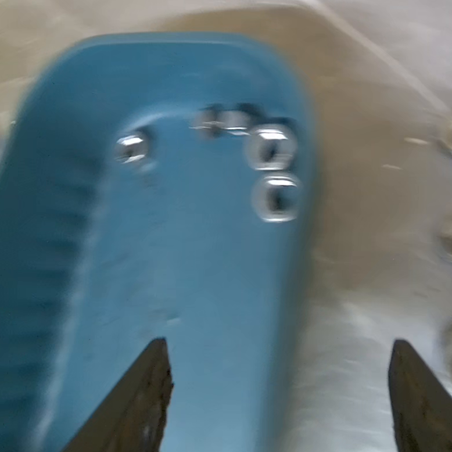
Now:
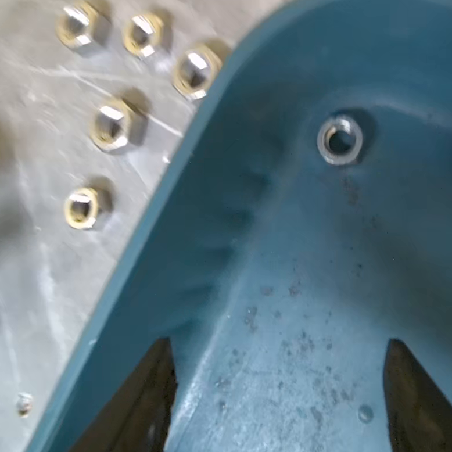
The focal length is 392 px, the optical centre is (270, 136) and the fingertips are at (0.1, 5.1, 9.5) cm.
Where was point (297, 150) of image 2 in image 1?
[110, 165]
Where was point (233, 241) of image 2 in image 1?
[74, 237]
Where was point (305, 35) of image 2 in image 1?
[65, 85]
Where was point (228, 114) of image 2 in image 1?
[26, 145]
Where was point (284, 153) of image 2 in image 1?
[101, 169]
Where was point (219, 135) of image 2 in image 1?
[26, 156]
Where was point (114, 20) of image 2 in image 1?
[0, 128]
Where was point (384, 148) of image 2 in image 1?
[163, 143]
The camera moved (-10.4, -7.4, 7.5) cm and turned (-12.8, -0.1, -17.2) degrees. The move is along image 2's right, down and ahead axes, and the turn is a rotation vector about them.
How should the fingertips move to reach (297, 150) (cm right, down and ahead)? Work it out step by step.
Same point in image 1: (110, 165)
Lens distortion: small
Corrected for the turn = (110, 165) rotated by (12.8, 0.1, 17.2) degrees = (119, 28)
Shift in x = 119 - 297 = -178 px
Pixels from centre = 119 - 270 = -151 px
Depth = (focal length * move right - pixels from centre * move ahead) / shift = (392 * (-10.4) - (-151) * 7.5) / (-178) = (-4076.8 - (-1132.5)) / (-178) = -2944.3 / (-178) = 16.5 cm
Right of the camera = (x - centre x) * depth / focal length = (297 - 270) * 16.5 / 392 = 1.1 cm
Down from the camera = (y - centre y) * depth / focal length = (150 - 136) * 16.5 / 392 = 0.6 cm
From the fingertips = (right, down, depth) - fingertips = (1.1, 0.6, 16.5) - (0.1, 5.1, 9.5) = (1.0, -4.5, 7.0) cm
Between the fingers? no
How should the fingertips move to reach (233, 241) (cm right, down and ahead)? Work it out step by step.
Same point in image 1: (74, 237)
Lens distortion: small
Corrected for the turn = (74, 237) rotated by (12.8, 0.1, 17.2) degrees = (70, 88)
Shift in x = 70 - 233 = -163 px
Pixels from centre = 70 - 270 = -200 px
Depth = (focal length * move right - pixels from centre * move ahead) / shift = (392 * (-10.4) - (-200) * 7.5) / (-163) = (-4076.8 - (-1500)) / (-163) = -2576.8 / (-163) = 15.8 cm
Right of the camera ~ -1.5 cm
Down from the camera ~ 4.0 cm
From the fingertips = (right, down, depth) - fingertips = (-1.5, 4.0, 15.8) - (0.1, 5.1, 9.5) = (-1.6, -1.1, 6.3) cm
Between the fingers? no
